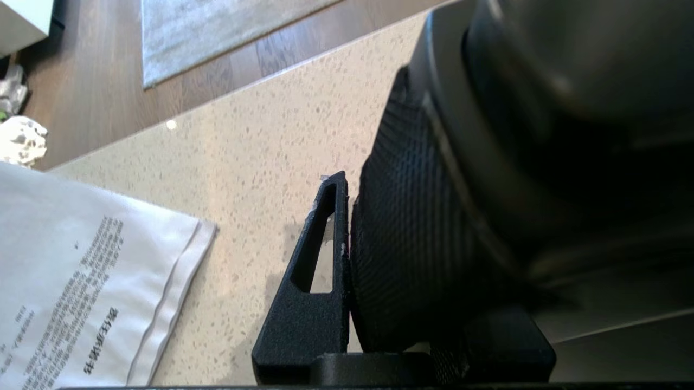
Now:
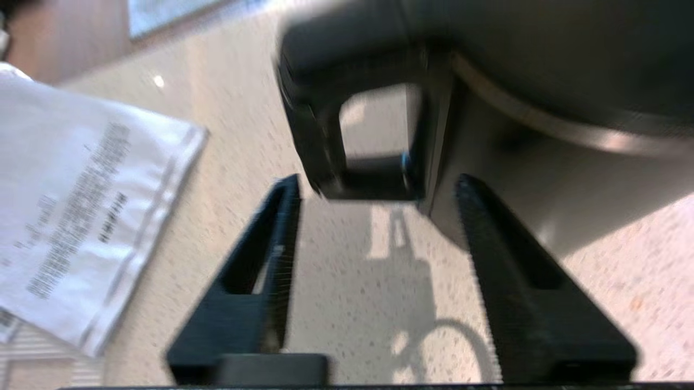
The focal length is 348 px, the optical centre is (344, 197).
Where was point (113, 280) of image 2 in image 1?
out of view
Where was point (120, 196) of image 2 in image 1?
[112, 312]
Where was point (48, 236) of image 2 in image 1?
[24, 362]
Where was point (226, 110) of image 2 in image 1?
[238, 201]
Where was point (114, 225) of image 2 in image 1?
[100, 349]
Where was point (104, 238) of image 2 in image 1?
[88, 368]
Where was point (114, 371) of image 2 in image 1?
out of view
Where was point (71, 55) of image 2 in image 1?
[85, 106]
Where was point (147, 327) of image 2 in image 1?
out of view
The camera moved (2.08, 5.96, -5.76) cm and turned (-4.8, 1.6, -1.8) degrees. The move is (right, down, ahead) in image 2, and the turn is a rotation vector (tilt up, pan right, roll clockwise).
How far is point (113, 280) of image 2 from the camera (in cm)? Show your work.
Match in image 1: out of view, so can't triangulate
Depth by eye ≈ 29.3 cm
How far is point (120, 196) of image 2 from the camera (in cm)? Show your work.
Match in image 1: (112, 312)
Lens distortion: small
Without the rotation = (112, 312) rotated by (4.8, -1.6, 1.8) degrees = (100, 275)
Shift in y = 275 - 196 = 79 px
Pixels from centre = 275 - 197 = 78 px
Depth = (focal length * move down - pixels from centre * move ahead) / shift = (348 * 5.96 - 78 * (-5.76)) / 79 = (2074.08 - (-449.28)) / 79 = 2523.36 / 79 = 31.9 cm
